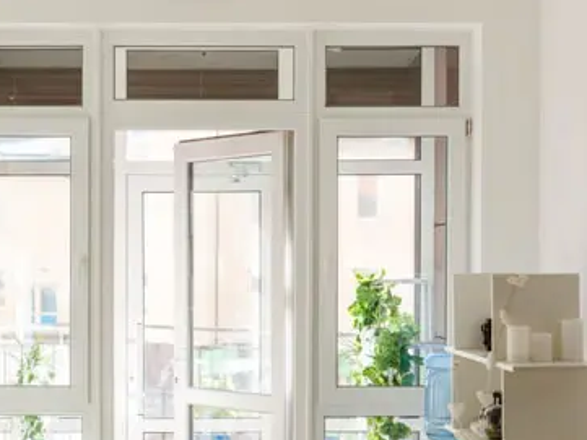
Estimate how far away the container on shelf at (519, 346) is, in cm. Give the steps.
Edge pixels: (518, 325), (517, 363)
Real size ≈ 12.2 cm
Apparent size = sqrt((518 - 517)^2 + (363 - 325)^2) = 38 px
Focal length ≈ 960 px
Depth = focal length * real size / apparent size = 960 * 12.2 / 38 = 308.2 cm
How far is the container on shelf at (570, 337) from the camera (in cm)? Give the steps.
Edge pixels: (571, 318), (572, 361)
Real size ≈ 14.1 cm
Apparent size = sqrt((572 - 571)^2 + (361 - 318)^2) = 43 px
Depth = focal length * real size / apparent size = 960 * 14.1 / 43 = 314.8 cm
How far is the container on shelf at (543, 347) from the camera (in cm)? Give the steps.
Edge pixels: (541, 332), (541, 362)
Real size ≈ 10.0 cm
Apparent size = 362 - 332 = 30 px
Depth = focal length * real size / apparent size = 960 * 10.0 / 30 = 320.0 cm
